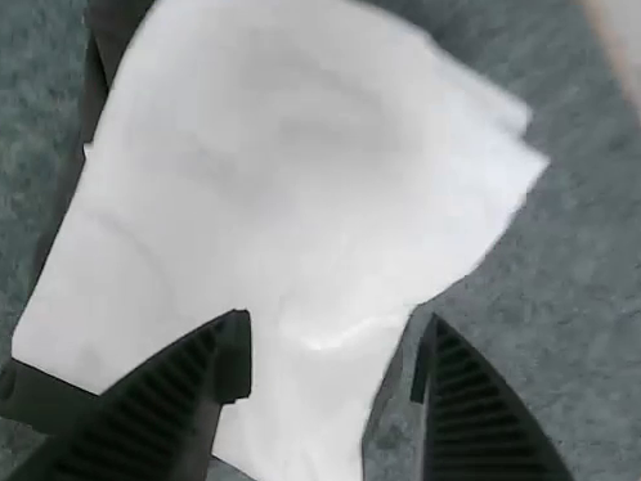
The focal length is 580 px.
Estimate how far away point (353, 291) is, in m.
0.21
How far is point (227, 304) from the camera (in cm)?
20.2
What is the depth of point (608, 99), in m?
0.29
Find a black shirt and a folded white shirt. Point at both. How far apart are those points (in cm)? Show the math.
Black shirt: at (113, 14), depth ≈ 19.9 cm
Folded white shirt: at (281, 181), depth ≈ 20.2 cm
Offset in the image plane ≈ 8.1 cm
Depth offset = 20.2 − 19.9 = 0.3 cm
Total distance = √(offset in the image plane² + depth offset²) = √(8.1² + 0.3²) = 8.1 cm
